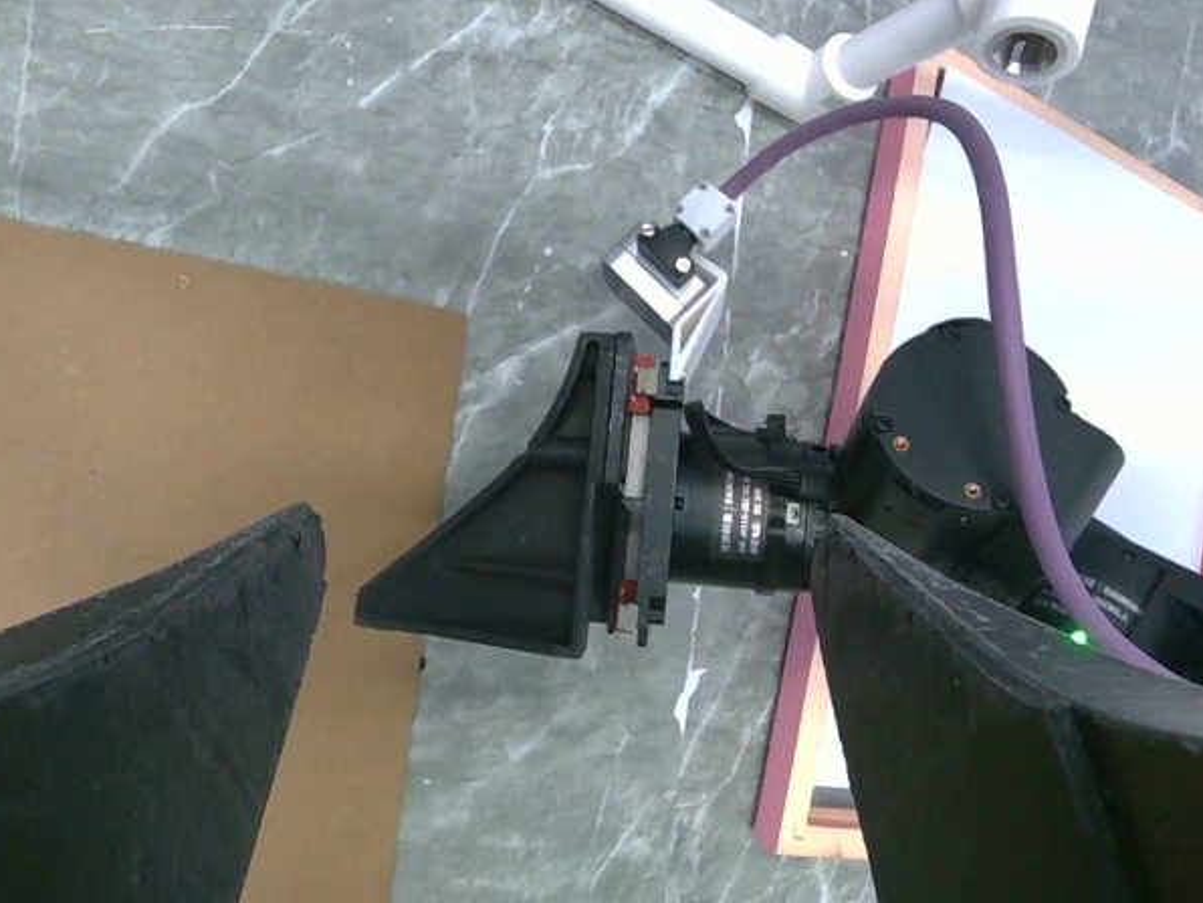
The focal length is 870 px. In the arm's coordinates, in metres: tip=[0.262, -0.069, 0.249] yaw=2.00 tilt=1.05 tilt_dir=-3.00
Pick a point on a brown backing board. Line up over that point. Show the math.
Brown backing board: pixel (49, 398)
Spot straight below the gripper: (342, 511)
Error right in the image ~ -0.107 m
Error up in the image ~ 0.040 m
Image right, in the arm's axes = (cos(yaw), sin(yaw)) = (cos(2.00), sin(2.00)) = (-0.416, 0.909)
Image up, in the arm's axes = (-sin(yaw), cos(yaw)) = (-0.909, -0.416)
Move = error right * image right + error up * image up = -0.107 * (-0.416, 0.909) + 0.040 * (-0.909, -0.416) = (0.008, -0.114) m
Goal = tip + move = (0.262, -0.069) + (0.008, -0.114) = (0.270, -0.183) m
Length of the move = sqrt(0.008**2 + (-0.114)**2) = 0.114 m
Lined up before moving (within 0.02 m)? 0.114 >= 0.02, so no
